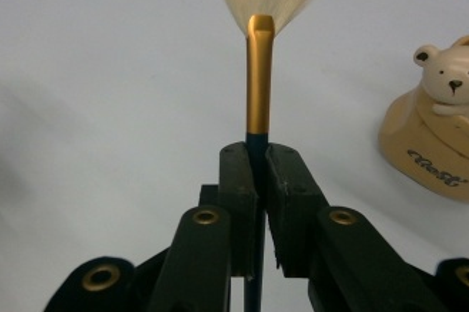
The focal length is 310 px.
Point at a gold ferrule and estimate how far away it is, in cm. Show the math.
Pixel: (261, 26)
Endpoints: (260, 14), (260, 133)
Size in pixels = 133 - 14 = 119 px
True size ≈ 3.0 cm
Distance from the camera = focal length · true size / size in pixels = 310 · 3.0 / 119 = 7.8 cm
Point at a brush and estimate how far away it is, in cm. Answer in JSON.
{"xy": [265, 2], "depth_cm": 8.0}
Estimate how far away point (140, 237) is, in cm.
22.2
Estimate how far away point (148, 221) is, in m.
0.226
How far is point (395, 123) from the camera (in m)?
0.194
